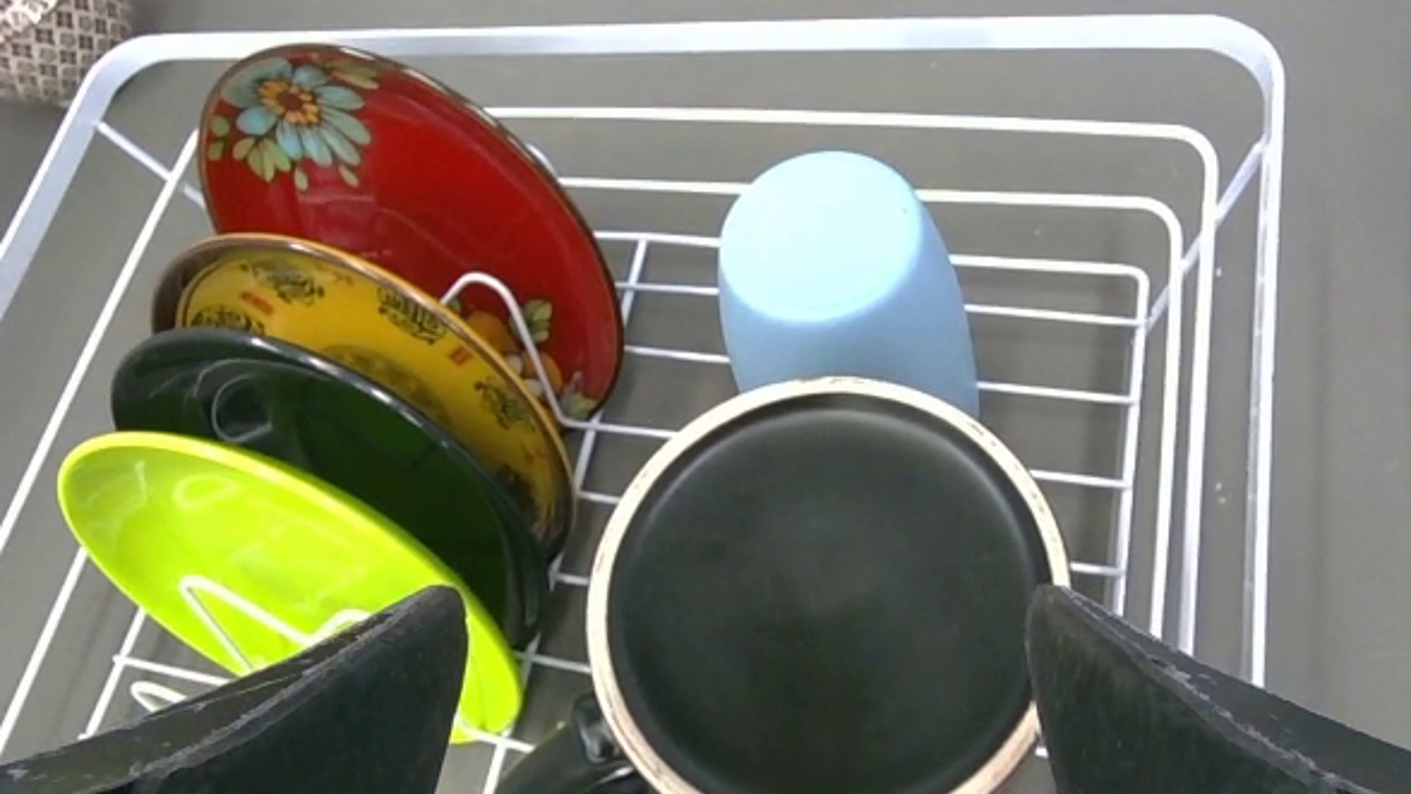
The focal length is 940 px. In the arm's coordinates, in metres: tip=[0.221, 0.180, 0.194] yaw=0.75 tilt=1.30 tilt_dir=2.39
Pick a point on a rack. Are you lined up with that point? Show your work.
Rack: at (1117, 284)
Spot straight below the gripper: (804, 672)
Gap right in the picture ≈ 0.097 m
Gap up in the picture ≈ 0.165 m
Picture right, in the arm's axes = (cos(yaw), sin(yaw)) = (cos(0.75), sin(0.75)) = (0.732, 0.682)
Picture up, in the arm's axes = (-sin(yaw), cos(yaw)) = (-0.682, 0.732)
Move = gap right × picture right + gap up × picture up = 0.097 × (0.732, 0.682) + 0.165 × (-0.682, 0.732) = (-0.042, 0.187) m
Target = tip + move = (0.221, 0.180) + (-0.042, 0.187) = (0.179, 0.367) m
Length of the move = √((-0.042)² + 0.187²) = 0.192 m
Lined up (within 0.02 m)? 0.192 ≥ 0.02, so no
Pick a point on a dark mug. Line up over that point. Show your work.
Dark mug: at (819, 567)
Spot straight below the gripper: (804, 672)
Gap right in the picture ≈ 0.003 m
Gap up in the picture ≈ 0.023 m
Picture right, in the arm's axes = (cos(yaw), sin(yaw)) = (cos(0.75), sin(0.75)) = (0.732, 0.682)
Picture up, in the arm's axes = (-sin(yaw), cos(yaw)) = (-0.682, 0.732)
Move = gap right × picture right + gap up × picture up = 0.003 × (0.732, 0.682) + 0.023 × (-0.682, 0.732) = (-0.013, 0.019) m
Target = tip + move = (0.221, 0.180) + (-0.013, 0.019) = (0.208, 0.199) m
Length of the move = √((-0.013)² + 0.019²) = 0.023 m
Lined up to begin with (within 0.02 m)? 0.023 ≥ 0.02, so no
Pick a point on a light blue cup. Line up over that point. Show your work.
Light blue cup: at (841, 284)
Spot straight below the gripper: (804, 672)
Gap right in the picture ≈ 0.010 m
Gap up in the picture ≈ 0.094 m
Picture right, in the arm's axes = (cos(yaw), sin(yaw)) = (cos(0.75), sin(0.75)) = (0.732, 0.682)
Picture up, in the arm's axes = (-sin(yaw), cos(yaw)) = (-0.682, 0.732)
Move = gap right × picture right + gap up × picture up = 0.010 × (0.732, 0.682) + 0.094 × (-0.682, 0.732) = (-0.057, 0.076) m
Target = tip + move = (0.221, 0.180) + (-0.057, 0.076) = (0.164, 0.256) m
Length of the move = √((-0.057)² + 0.076²) = 0.095 m
Lined up to begin with (within 0.02 m)? 0.095 ≥ 0.02, so no
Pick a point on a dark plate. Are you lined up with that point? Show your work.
Dark plate: at (253, 392)
Spot straight below the gripper: (804, 672)
Gap right in the picture ≈ -0.161 m
Gap up in the picture ≈ 0.090 m
Picture right, in the arm's axes = (cos(yaw), sin(yaw)) = (cos(0.75), sin(0.75)) = (0.732, 0.682)
Picture up, in the arm's axes = (-sin(yaw), cos(yaw)) = (-0.682, 0.732)
Move = gap right × picture right + gap up × picture up = -0.161 × (0.732, 0.682) + 0.090 × (-0.682, 0.732) = (-0.179, -0.044) m
Target = tip + move = (0.221, 0.180) + (-0.179, -0.044) = (0.042, 0.136) m
Length of the move = √((-0.179)² + (-0.044)²) = 0.184 m
Lined up (within 0.02 m)? 0.184 ≥ 0.02, so no
